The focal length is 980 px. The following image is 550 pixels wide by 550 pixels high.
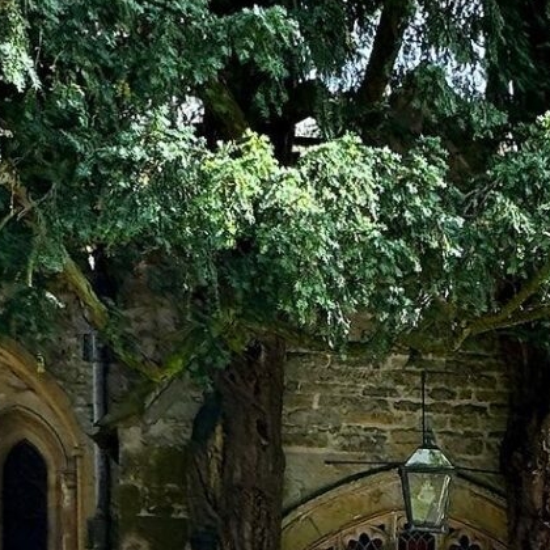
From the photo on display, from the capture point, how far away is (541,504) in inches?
250

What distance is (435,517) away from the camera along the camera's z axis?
5.51 metres

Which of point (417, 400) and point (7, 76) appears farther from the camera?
point (417, 400)

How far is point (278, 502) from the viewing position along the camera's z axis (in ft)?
21.8

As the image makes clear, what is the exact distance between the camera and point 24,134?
4551mm

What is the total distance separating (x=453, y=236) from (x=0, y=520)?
5.87m

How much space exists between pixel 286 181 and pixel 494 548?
386 cm

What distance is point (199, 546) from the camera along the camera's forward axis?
6.33 m

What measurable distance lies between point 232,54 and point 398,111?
144 centimetres

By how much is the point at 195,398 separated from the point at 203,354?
2178mm

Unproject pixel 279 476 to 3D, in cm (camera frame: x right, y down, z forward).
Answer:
(3, 138, 668)

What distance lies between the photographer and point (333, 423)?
7138 millimetres

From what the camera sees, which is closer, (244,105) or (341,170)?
(341,170)

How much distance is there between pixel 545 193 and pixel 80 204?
2095 mm

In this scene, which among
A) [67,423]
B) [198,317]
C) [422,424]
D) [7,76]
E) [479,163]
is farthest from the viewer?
[67,423]

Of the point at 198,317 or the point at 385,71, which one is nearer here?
the point at 198,317

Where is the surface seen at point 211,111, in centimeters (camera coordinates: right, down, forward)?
(-34, -92, 600)

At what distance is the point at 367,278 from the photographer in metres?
4.44

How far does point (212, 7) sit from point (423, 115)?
1.39 metres

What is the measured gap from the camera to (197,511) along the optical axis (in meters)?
6.45

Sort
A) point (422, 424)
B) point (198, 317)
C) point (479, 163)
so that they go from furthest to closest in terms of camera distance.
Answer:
point (422, 424) → point (479, 163) → point (198, 317)

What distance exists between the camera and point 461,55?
5.63m

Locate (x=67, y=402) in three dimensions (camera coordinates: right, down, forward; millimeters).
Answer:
(-1736, 1102, 8570)
